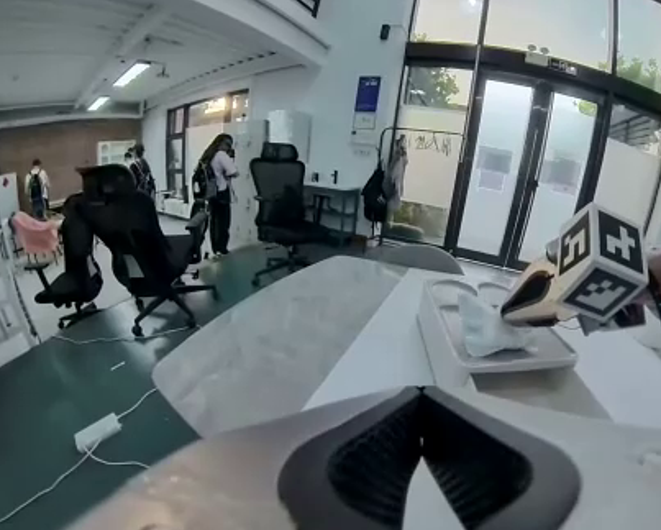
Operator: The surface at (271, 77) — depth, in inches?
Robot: 124 in
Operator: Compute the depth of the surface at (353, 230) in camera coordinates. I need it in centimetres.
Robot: 311 cm
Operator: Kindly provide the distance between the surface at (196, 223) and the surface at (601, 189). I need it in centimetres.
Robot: 379 cm
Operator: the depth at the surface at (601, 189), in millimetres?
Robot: 1580 mm
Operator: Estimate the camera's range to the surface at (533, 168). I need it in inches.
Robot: 79 in
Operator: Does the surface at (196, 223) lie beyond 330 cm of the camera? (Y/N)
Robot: N
